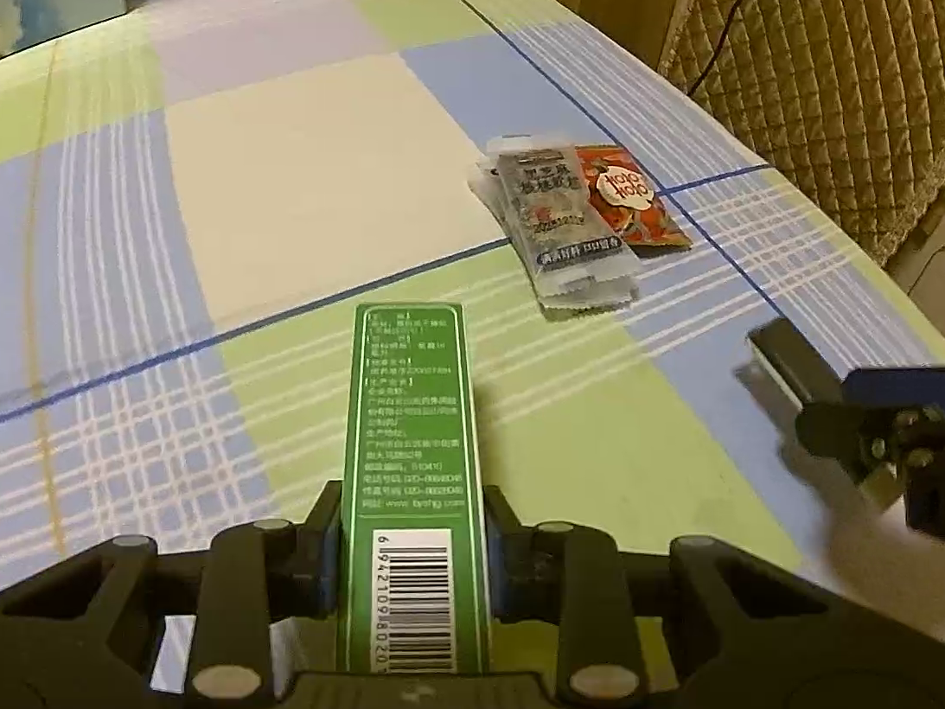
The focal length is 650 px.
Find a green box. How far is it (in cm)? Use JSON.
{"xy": [418, 485], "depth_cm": 13.5}
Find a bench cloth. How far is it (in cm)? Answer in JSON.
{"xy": [278, 182], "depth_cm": 29.1}
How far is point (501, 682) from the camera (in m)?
0.062
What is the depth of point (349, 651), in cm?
10.7
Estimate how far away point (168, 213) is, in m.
0.276
